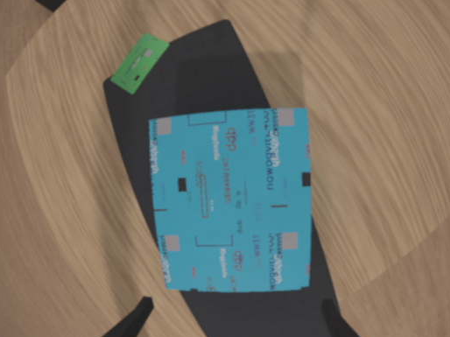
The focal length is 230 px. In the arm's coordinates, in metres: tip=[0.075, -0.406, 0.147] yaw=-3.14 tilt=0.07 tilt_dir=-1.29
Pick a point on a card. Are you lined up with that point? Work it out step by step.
Card: pixel (139, 62)
Going straight down, the gripper lands at: (245, 244)
Offset right in the picture ≈ -0.148 m
Offset up in the picture ≈ 0.223 m
Picture right, in the arm's axes = (cos(yaw), sin(yaw)) = (cos(-3.14), sin(-3.14)) = (-1.000, -0.002)
Picture up, in the arm's axes = (-sin(yaw), cos(yaw)) = (0.002, -1.000)
Move = offset right · picture right + offset up · picture up = -0.148 · (-1.000, -0.002) + 0.223 · (0.002, -1.000) = (0.148, -0.223) m
Target = tip + move = (0.075, -0.406) + (0.148, -0.223) = (0.223, -0.629) m
Distance to move = √(0.148² + (-0.223)²) = 0.268 m
Lined up (within 0.02 m)? 0.268 ≥ 0.02, so no
